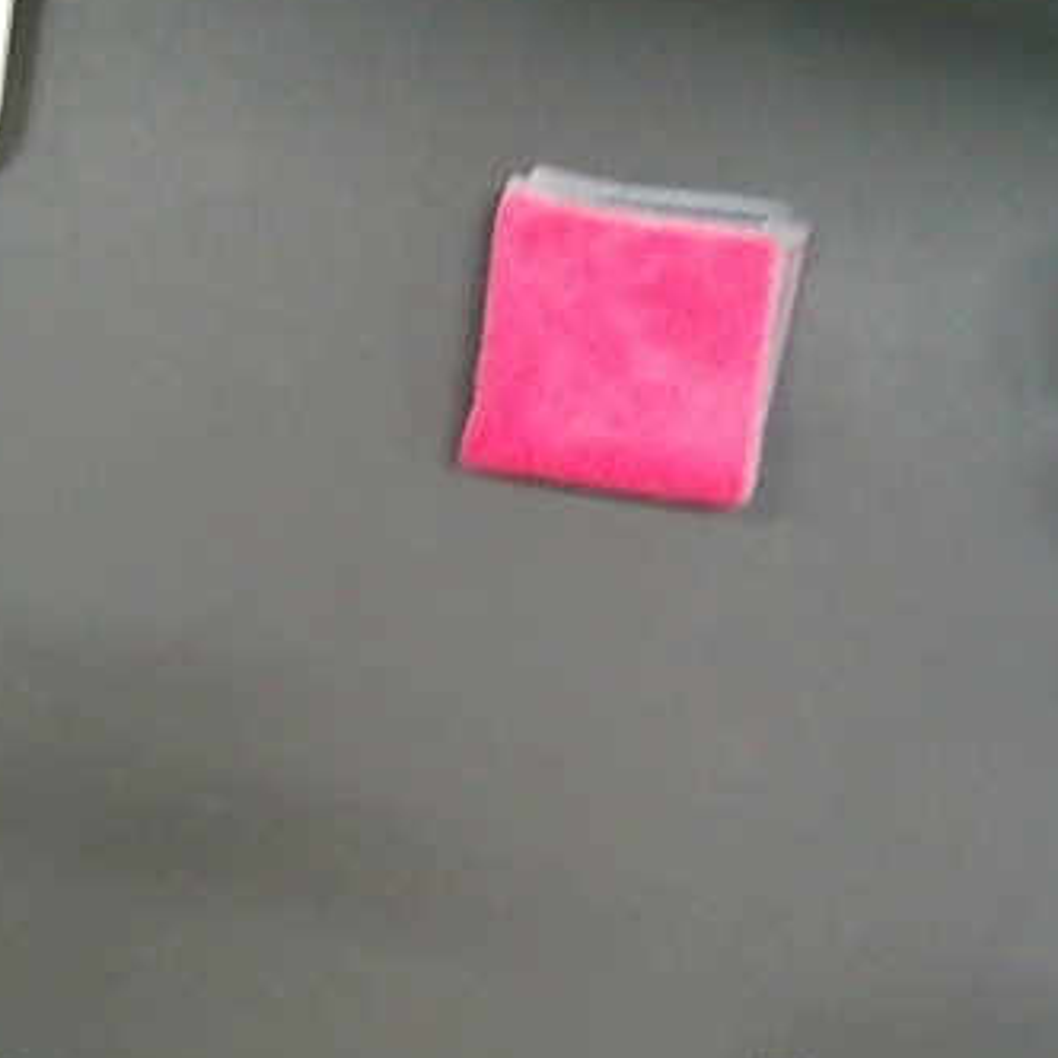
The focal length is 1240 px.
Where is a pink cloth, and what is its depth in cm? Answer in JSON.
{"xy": [632, 345], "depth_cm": 49.6}
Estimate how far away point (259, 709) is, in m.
0.558
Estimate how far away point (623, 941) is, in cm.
56.9
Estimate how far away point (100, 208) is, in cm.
51.5
